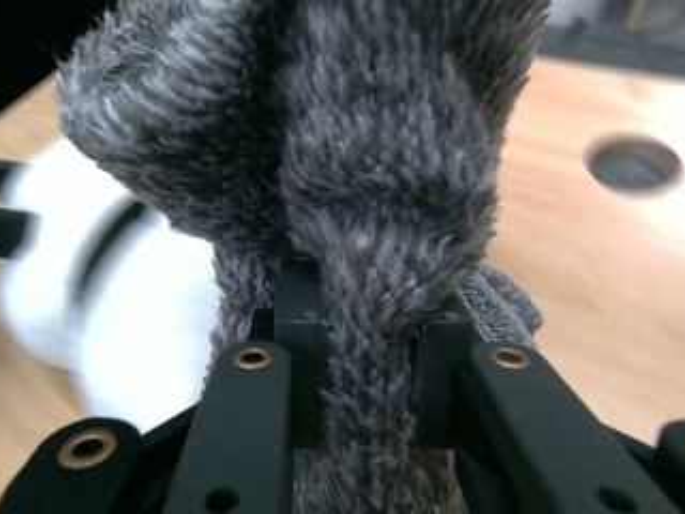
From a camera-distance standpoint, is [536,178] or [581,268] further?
[536,178]

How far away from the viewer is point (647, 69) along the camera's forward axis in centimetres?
126.8

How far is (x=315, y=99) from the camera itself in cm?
7.3

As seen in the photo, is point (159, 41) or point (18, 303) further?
point (18, 303)

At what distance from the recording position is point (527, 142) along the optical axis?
12.37 inches

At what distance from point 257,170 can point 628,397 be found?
0.208 metres

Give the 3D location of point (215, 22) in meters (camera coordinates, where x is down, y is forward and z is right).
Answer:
(-0.037, 0.071, -0.020)

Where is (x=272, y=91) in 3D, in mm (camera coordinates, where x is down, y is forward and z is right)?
(-28, 78, -12)

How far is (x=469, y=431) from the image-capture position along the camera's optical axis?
7.2 centimetres

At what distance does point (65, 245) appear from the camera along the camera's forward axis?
201 millimetres

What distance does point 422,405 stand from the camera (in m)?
0.077

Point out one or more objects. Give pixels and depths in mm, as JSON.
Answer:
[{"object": "grey cloth", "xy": [345, 140], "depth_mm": 72}]

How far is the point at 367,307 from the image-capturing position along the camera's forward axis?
0.245 feet

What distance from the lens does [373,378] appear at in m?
0.074

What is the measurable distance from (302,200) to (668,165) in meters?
0.294

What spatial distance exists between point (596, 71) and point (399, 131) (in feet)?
1.121

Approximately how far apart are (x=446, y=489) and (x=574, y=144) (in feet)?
0.926

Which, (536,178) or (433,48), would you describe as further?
(536,178)
